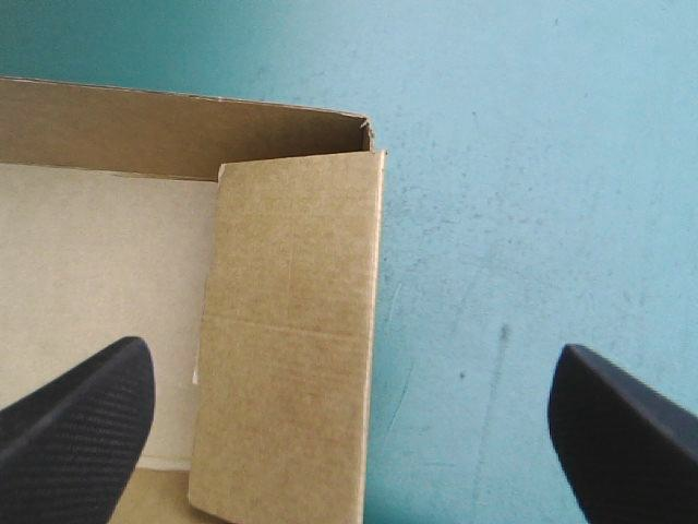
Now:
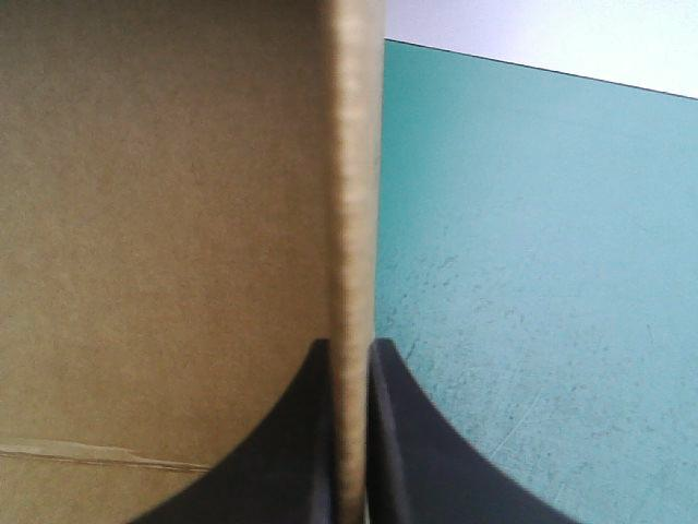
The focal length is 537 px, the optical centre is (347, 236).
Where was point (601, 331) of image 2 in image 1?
[426, 124]
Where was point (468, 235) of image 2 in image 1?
[276, 35]
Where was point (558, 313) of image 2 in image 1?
[383, 112]
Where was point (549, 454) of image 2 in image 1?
[383, 259]
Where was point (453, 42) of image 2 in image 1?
out of view
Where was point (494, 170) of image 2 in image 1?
out of view
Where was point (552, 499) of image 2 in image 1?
[390, 300]
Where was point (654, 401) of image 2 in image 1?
[480, 186]
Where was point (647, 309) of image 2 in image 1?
[470, 92]
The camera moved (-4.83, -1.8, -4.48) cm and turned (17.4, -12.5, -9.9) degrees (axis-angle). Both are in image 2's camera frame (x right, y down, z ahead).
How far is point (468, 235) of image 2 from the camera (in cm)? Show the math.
In image 1: (276, 35)
Lens distortion: small
With the camera's turn undone = (276, 35) rotated by (-17.4, 12.5, 9.9) degrees = (415, 208)
Disparity in x = 415 − 468 = -53 px
Pixels from centre = 415 − 347 = 68 px
Depth = (focal length × move right − pixels from centre × move ahead) / disparity = (537 × (-4.83) − 68 × (-4.48)) / (-53) = (-2593.71 − (-304.64)) / (-53) = -2289.07 / (-53) = 43.2 cm
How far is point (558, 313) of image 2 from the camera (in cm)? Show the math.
In image 1: (383, 112)
Lens distortion: small
With the camera's turn undone = (383, 112) rotated by (-17.4, 12.5, 9.9) degrees = (510, 294)
Disparity in x = 510 − 558 = -48 px
Pixels from centre = 510 − 347 = 163 px
Depth = (focal length × move right − pixels from centre × move ahead) / disparity = (537 × (-4.83) − 163 × (-4.48)) / (-48) = (-2593.71 − (-730.24)) / (-48) = -1863.47 / (-48) = 38.8 cm
